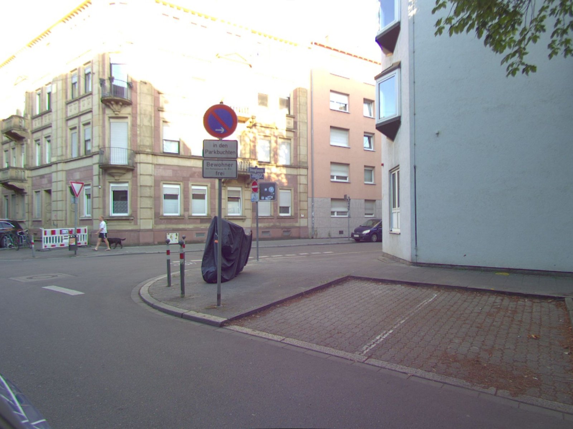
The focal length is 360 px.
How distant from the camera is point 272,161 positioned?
24.7m

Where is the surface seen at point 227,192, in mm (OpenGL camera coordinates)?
(-3711, 1340, -22938)

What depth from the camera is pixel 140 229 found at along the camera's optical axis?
20.0m

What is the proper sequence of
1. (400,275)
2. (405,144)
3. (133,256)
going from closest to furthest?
(400,275), (405,144), (133,256)

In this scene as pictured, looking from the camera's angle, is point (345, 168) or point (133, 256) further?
point (345, 168)

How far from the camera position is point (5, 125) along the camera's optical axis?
26386 mm

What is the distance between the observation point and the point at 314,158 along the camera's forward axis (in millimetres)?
26501

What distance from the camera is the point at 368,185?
2932 centimetres

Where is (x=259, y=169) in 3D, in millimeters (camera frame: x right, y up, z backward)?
(-956, 1577, -12752)

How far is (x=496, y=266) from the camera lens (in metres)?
8.74

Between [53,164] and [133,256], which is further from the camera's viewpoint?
[53,164]

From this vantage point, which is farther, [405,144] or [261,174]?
[261,174]

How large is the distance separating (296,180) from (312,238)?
4318mm

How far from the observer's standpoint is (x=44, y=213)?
24.8 meters

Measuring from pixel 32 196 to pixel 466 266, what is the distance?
28.4 metres

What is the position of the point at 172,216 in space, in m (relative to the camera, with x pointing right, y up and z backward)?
(-6.69, -0.11, -21.26)

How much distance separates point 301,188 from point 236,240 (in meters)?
17.2

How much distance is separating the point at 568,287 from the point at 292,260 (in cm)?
842

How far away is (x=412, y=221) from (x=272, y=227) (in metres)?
15.3

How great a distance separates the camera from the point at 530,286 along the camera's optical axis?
278 inches

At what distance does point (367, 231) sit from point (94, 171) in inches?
675

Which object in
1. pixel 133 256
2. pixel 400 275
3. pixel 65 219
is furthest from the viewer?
pixel 65 219

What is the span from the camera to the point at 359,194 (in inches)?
1133
